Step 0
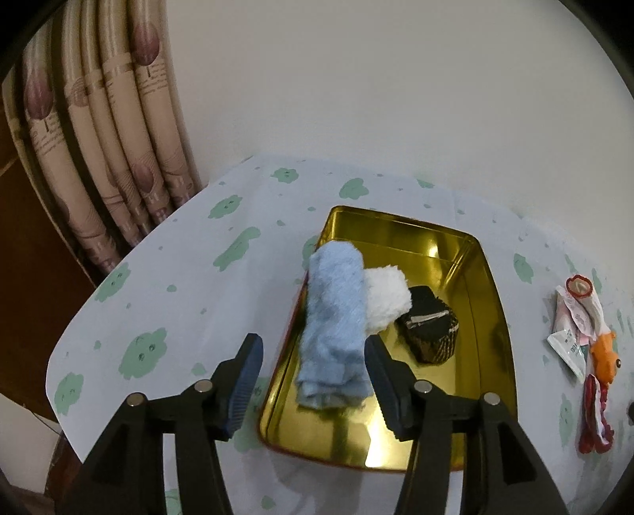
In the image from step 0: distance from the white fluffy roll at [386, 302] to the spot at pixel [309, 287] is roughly 5.9 centimeters
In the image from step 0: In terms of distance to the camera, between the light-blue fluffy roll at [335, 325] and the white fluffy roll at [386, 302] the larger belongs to the white fluffy roll.
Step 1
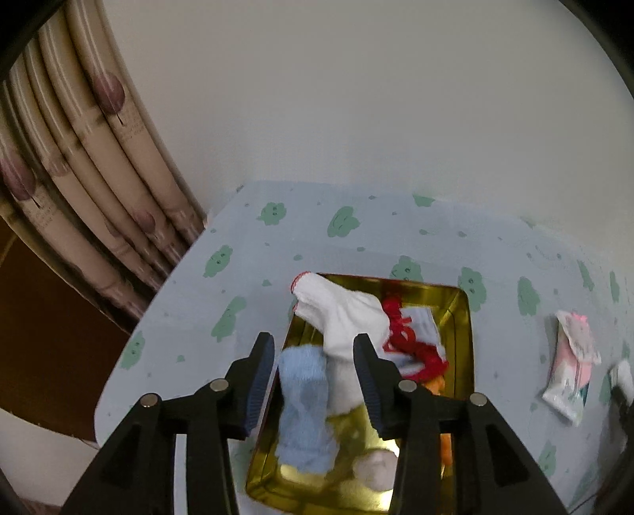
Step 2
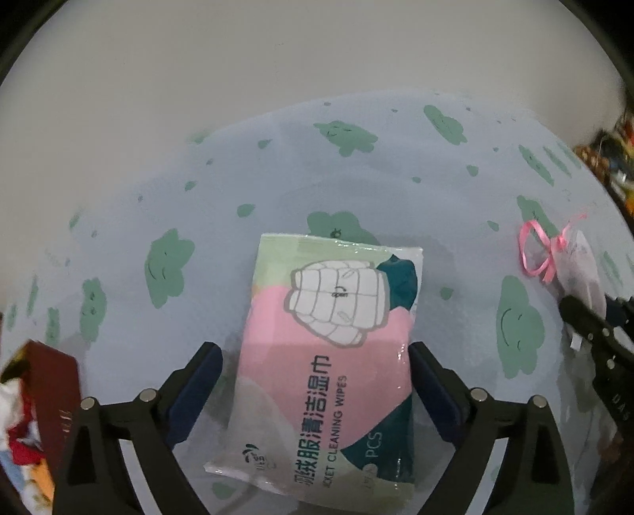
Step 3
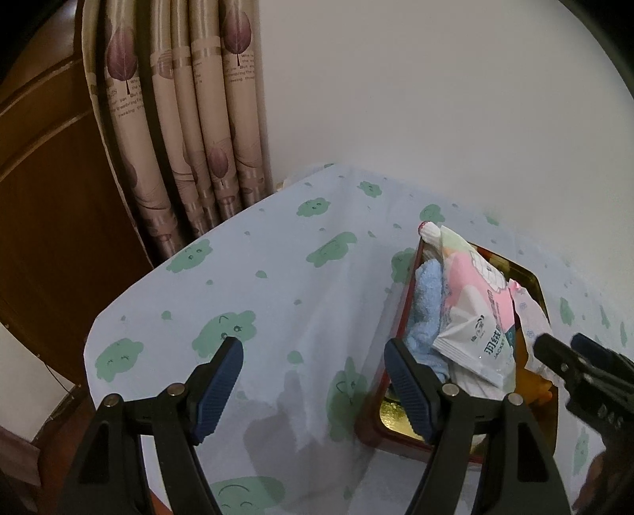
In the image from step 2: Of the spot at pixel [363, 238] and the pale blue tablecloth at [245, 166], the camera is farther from the pale blue tablecloth at [245, 166].
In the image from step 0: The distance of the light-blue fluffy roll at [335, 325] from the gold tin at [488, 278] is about 16.8 centimeters.
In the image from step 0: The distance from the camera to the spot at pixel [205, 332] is 20.1 centimeters.
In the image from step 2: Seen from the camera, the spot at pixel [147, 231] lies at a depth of 16.4 centimeters.
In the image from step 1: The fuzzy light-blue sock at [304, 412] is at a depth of 16.4 centimeters.
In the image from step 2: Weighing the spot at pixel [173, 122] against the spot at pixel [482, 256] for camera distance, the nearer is the spot at pixel [482, 256].
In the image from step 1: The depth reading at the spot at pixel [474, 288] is 26.3 centimeters.
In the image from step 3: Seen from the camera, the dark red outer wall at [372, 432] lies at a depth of 12.1 centimeters.
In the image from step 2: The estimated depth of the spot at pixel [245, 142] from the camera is 19.7 centimeters.
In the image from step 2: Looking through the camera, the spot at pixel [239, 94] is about 18.9 centimeters away.
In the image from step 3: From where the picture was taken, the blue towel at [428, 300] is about 17.5 centimeters away.
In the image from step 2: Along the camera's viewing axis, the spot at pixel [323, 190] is 16.1 centimeters out.
